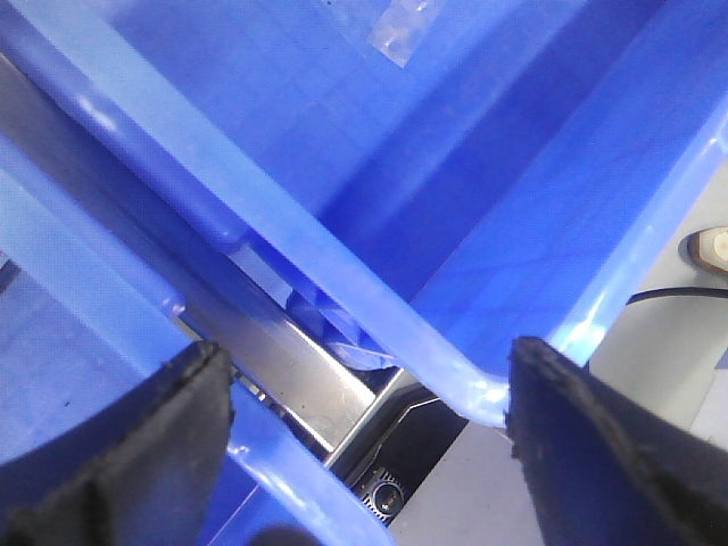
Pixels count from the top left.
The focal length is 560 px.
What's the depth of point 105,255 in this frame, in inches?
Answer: The depth is 6 inches.
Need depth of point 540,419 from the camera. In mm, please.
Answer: Roughly 102 millimeters.
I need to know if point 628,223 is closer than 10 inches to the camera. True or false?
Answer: true
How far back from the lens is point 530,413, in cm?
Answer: The depth is 11 centimeters.
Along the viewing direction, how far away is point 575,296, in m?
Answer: About 0.20 meters from the camera.
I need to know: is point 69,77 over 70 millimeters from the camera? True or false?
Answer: true
